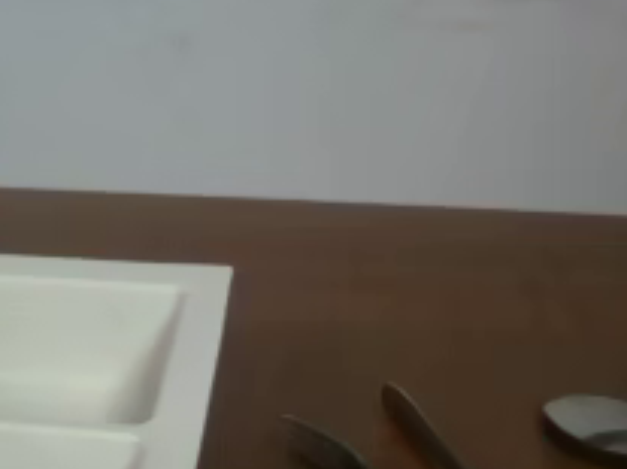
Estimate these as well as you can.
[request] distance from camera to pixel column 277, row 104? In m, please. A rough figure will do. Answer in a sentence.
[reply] The z-distance from the camera to pixel column 277, row 104 is 0.59 meters.
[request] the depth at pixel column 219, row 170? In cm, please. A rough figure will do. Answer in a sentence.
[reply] From the lens, pixel column 219, row 170 is about 61 centimeters away.
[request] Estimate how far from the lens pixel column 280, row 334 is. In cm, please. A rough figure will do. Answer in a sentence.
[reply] In this image, the depth of pixel column 280, row 334 is roughly 48 centimeters.
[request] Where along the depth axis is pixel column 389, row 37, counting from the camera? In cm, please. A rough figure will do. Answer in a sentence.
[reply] Pixel column 389, row 37 sits 57 centimeters from the camera.
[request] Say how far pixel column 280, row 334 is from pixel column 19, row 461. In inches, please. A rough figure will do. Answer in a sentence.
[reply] A string stretched from pixel column 280, row 334 to pixel column 19, row 461 would measure 7 inches.
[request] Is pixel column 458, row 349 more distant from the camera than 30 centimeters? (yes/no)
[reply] Yes.
